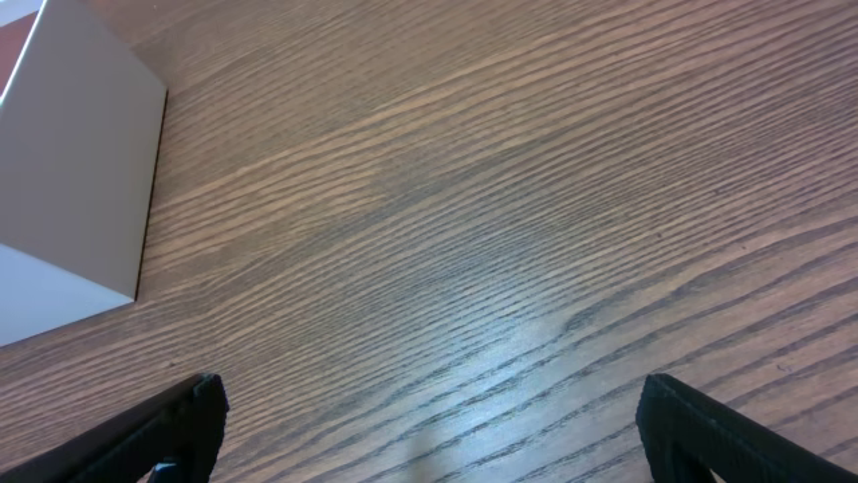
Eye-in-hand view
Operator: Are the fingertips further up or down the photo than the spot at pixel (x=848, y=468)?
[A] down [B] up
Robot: B
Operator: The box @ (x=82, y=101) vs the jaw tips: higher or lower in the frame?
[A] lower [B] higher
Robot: B
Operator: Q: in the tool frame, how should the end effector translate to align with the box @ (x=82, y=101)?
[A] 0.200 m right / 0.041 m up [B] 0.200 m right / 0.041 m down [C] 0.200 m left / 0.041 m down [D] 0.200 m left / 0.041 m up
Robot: D
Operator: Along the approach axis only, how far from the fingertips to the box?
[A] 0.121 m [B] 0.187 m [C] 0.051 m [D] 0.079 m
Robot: B
